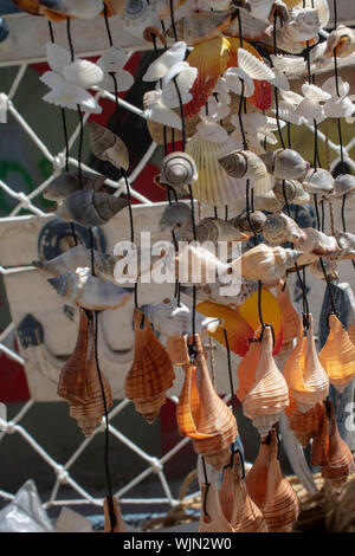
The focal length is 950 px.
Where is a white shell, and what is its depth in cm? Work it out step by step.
Pixel: (83, 73)
Endpoints: (64, 71), (102, 77)
Size in the image = sqrt((102 - 64)^2 + (77 - 71)^2) = 38 px
Real size: about 2.6 cm
Depth = focal length * real size / size in the image = 950 * 2.6 / 38 = 65.0 cm
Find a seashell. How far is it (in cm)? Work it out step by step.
Pixel: (205, 413)
Endpoints: (195, 335), (218, 470)
Size in the image = sqrt((218 - 195)^2 + (470 - 335)^2) = 137 px
Real size: about 9.7 cm
Depth = focal length * real size / size in the image = 950 * 9.7 / 137 = 67.3 cm
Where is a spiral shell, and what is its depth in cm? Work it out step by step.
Pixel: (90, 207)
Endpoints: (56, 212), (128, 204)
Size in the image = sqrt((128 - 56)^2 + (212 - 204)^2) = 72 px
Real size: about 5.0 cm
Depth = focal length * real size / size in the image = 950 * 5.0 / 72 = 66.0 cm
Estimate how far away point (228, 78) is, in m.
0.68
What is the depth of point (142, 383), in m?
0.70
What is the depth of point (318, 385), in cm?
72.7
